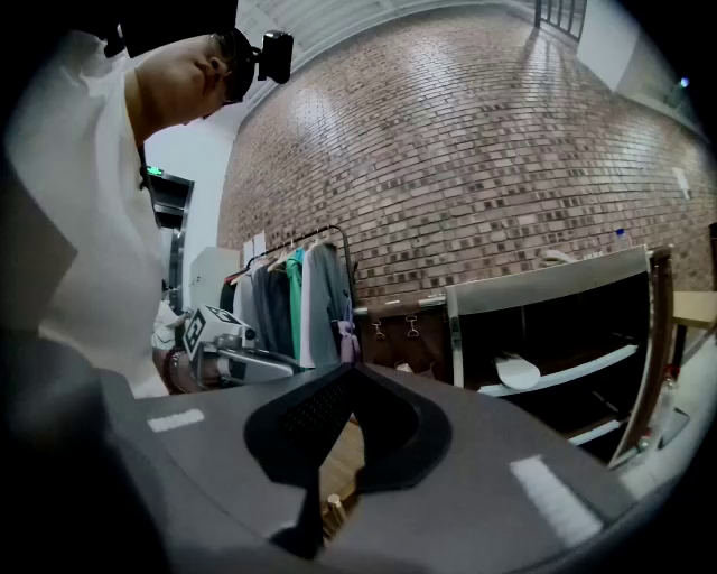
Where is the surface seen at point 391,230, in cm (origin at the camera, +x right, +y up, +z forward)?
(19.9, 34.7, 103.5)

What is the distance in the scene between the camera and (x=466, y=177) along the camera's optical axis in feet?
2.716

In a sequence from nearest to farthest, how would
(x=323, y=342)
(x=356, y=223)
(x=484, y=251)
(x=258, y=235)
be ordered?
(x=323, y=342) → (x=484, y=251) → (x=356, y=223) → (x=258, y=235)

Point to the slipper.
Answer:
[518, 370]

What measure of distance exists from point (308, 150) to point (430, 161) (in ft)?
4.255

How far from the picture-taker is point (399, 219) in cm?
101.5

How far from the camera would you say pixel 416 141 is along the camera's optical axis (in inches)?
38.58

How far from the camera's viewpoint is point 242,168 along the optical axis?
2.279m

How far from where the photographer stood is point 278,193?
1622mm

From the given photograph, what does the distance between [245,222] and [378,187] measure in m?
1.833

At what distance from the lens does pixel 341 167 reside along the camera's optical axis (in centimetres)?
126.2

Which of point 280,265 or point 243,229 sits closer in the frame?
point 280,265

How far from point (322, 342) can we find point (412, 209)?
91.0cm

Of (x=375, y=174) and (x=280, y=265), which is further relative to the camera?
(x=375, y=174)

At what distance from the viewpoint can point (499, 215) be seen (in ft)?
2.440

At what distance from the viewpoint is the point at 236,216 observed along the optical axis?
2.091 meters

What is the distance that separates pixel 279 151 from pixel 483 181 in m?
2.286

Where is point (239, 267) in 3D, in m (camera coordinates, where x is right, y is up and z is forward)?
(-1.503, 0.223, 1.856)
